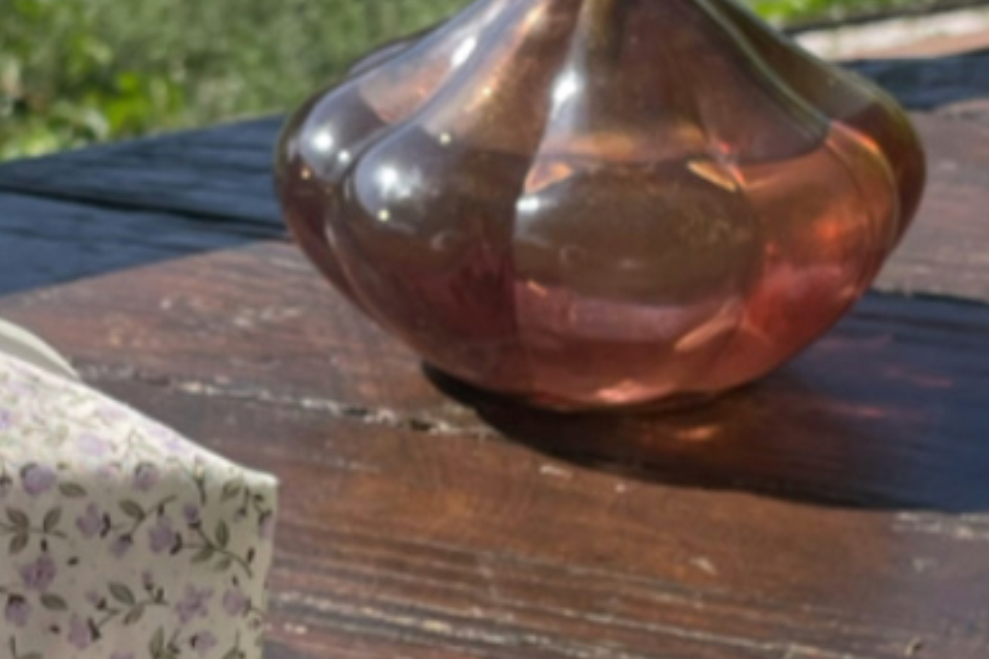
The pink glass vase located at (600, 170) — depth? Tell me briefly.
Approximately 746 mm.

